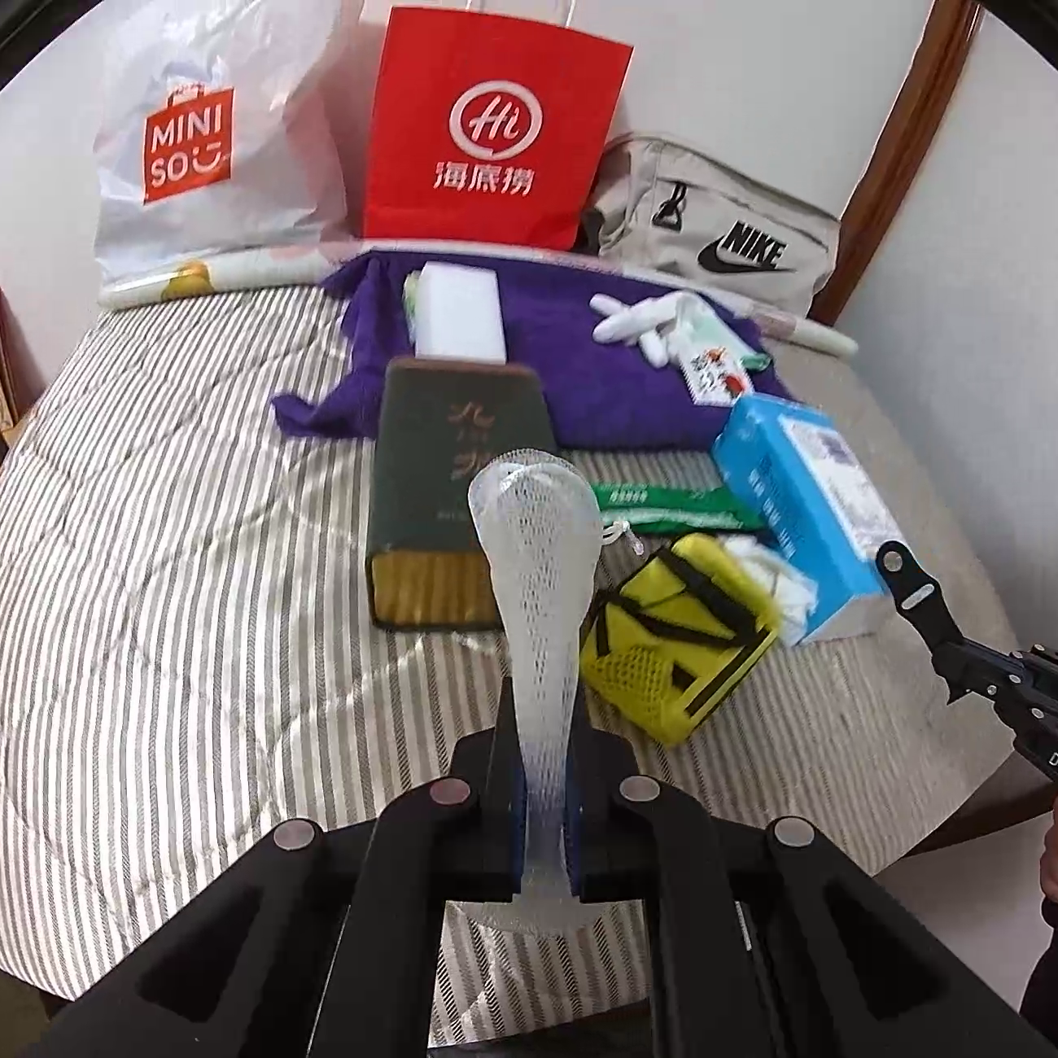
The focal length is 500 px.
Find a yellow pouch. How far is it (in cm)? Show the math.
Location: (679, 633)
Edge pixels: (622, 583), (730, 691)
Apparent size = sqrt((730 - 622)^2 + (691 - 583)^2) = 153 px
Physical size: about 7.3 cm
Distance from the camera = focal length * physical size / apparent size = 500 * 7.3 / 153 = 23.9 cm
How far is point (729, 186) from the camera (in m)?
0.413
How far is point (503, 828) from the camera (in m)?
0.074
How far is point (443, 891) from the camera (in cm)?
6.3
